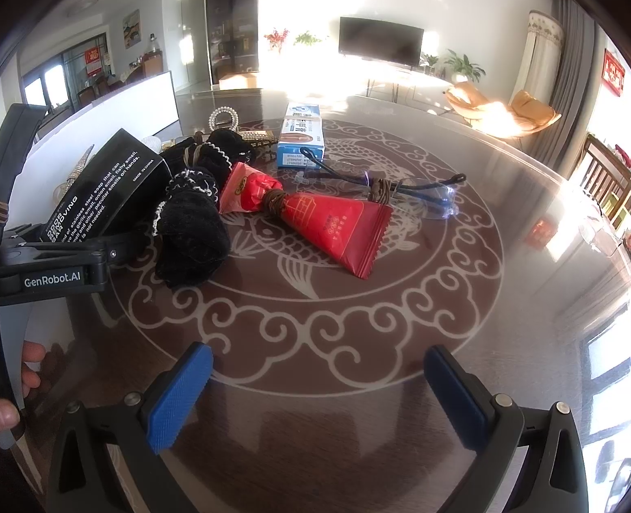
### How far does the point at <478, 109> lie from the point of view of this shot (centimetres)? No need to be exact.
121

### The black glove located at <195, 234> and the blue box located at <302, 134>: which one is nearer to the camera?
black glove

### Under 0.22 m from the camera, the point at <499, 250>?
Yes.

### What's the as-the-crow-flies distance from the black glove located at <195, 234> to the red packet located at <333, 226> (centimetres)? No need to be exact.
7

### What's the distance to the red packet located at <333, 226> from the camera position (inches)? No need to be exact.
5

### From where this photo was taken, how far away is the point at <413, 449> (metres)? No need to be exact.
0.08

